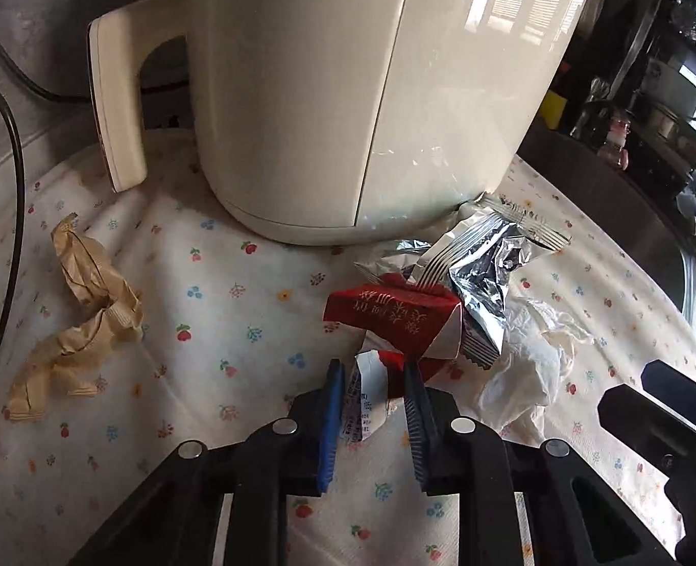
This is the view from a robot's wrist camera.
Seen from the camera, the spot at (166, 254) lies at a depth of 14.3 centimeters.
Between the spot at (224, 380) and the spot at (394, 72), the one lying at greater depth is the spot at (224, 380).
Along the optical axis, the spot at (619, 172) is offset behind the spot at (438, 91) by 26.5 centimeters.
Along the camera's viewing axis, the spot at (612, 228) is 39.5 centimeters out.
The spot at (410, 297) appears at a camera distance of 11.9 centimeters.
